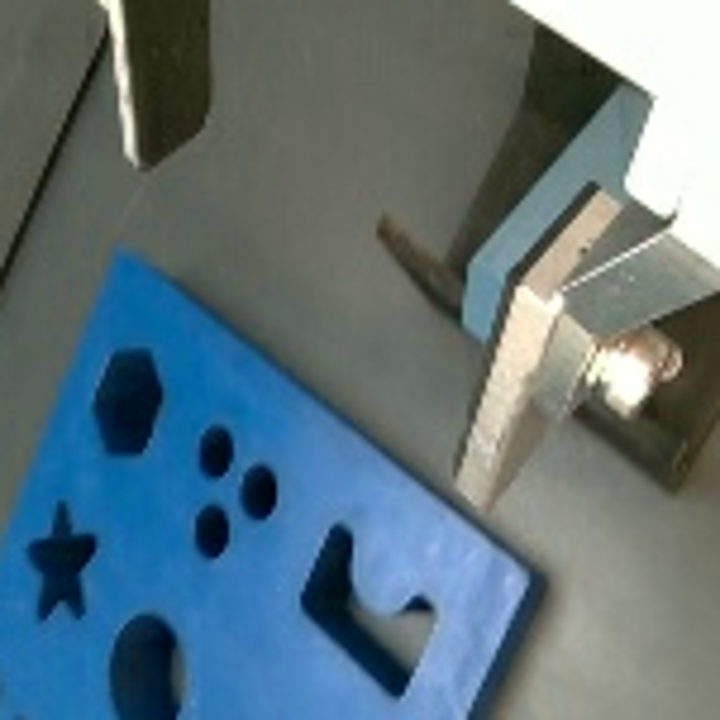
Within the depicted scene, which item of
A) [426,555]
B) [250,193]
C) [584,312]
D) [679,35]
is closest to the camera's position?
[679,35]

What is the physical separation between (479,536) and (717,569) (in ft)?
0.305

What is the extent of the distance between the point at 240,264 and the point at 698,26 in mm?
338

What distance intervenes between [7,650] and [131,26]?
0.286 m

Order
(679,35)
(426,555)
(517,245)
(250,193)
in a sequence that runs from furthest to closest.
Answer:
(250,193)
(426,555)
(517,245)
(679,35)

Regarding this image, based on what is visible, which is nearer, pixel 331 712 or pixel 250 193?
pixel 331 712

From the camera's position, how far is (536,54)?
1.097 feet

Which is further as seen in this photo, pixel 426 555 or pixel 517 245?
pixel 426 555

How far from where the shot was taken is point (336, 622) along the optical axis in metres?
0.315

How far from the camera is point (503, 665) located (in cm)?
29.5

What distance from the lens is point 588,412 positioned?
0.277 m

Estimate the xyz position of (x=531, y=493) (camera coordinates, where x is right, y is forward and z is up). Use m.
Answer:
(0.072, 0.325, -0.043)

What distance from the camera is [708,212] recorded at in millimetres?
91

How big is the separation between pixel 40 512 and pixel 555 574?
0.244 m

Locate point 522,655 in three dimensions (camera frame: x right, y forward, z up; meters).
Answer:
(0.067, 0.315, -0.092)

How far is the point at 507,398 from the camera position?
0.384 ft

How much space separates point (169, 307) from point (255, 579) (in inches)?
4.21

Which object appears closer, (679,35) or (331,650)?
(679,35)

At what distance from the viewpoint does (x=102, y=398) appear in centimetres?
36.1

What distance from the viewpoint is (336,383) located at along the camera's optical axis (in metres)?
0.365

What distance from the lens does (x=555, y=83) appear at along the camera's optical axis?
0.334 m

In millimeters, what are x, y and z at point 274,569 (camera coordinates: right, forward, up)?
(-36, 306, -66)

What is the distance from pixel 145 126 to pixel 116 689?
0.234 meters
